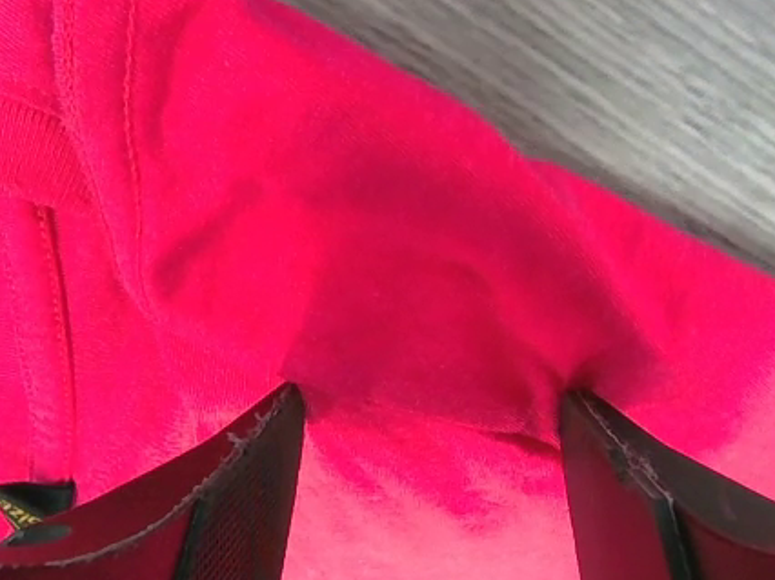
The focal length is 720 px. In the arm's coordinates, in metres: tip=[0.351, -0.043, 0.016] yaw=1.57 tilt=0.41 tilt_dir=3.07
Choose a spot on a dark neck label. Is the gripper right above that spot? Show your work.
Dark neck label: at (30, 500)
Where the gripper would land: (436, 402)
Error right in the picture ≈ -0.090 m
Error up in the picture ≈ -0.024 m
Picture right, in the arm's axes = (cos(yaw), sin(yaw)) = (cos(1.57), sin(1.57)) = (0.001, 1.000)
Picture up, in the arm's axes = (-sin(yaw), cos(yaw)) = (-1.000, 0.001)
Move = error right · picture right + error up · picture up = -0.090 · (0.001, 1.000) + (-0.024) · (-1.000, 0.001) = (0.024, -0.090) m
Goal = tip + move = (0.351, -0.043) + (0.024, -0.090) = (0.375, -0.133) m
Length of the move = √(0.024² + (-0.090)²) = 0.093 m
Lined up (within 0.02 m)? 0.093 ≥ 0.02, so no
